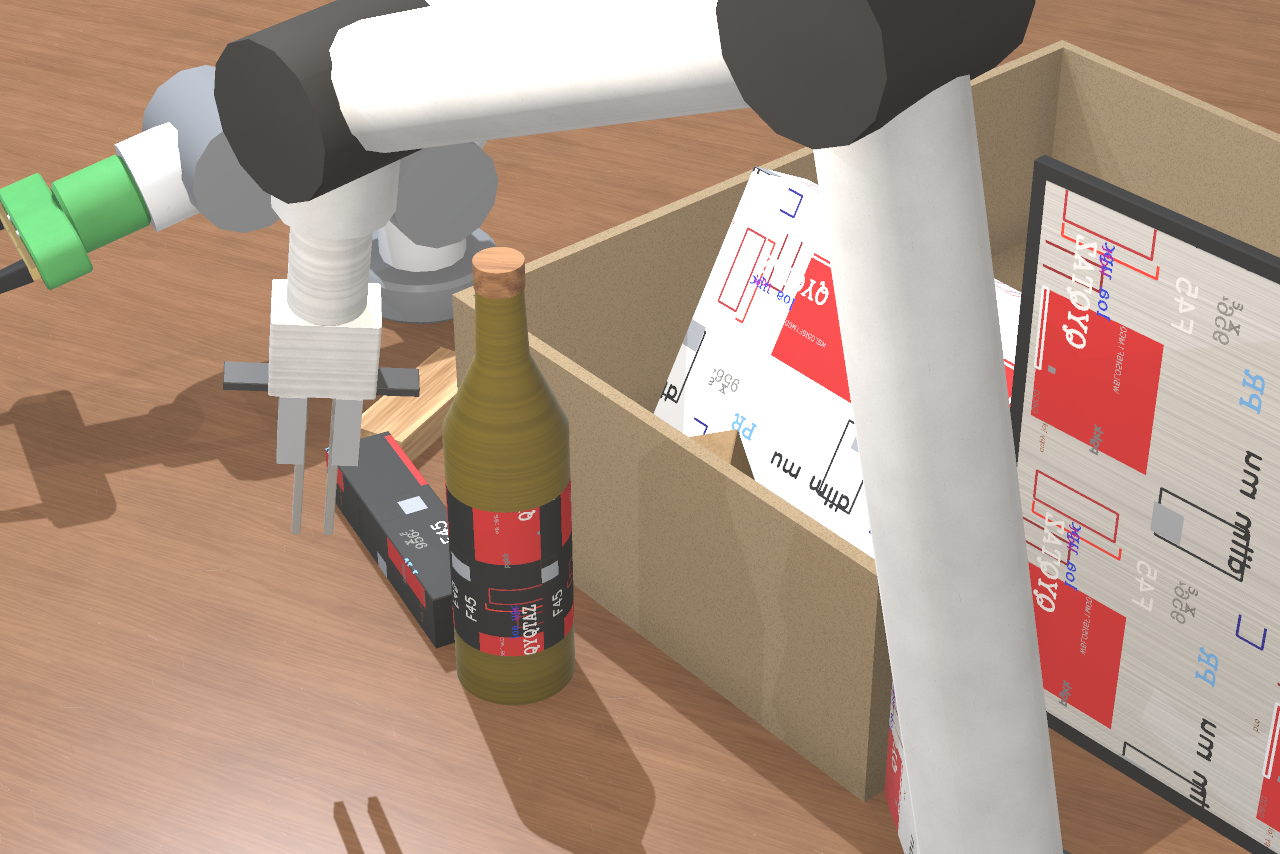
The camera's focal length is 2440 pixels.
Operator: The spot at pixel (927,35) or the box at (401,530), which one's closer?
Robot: The spot at pixel (927,35)
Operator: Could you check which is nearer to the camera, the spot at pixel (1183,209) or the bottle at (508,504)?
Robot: The bottle at (508,504)
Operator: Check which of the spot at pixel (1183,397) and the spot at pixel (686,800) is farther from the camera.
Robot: The spot at pixel (686,800)
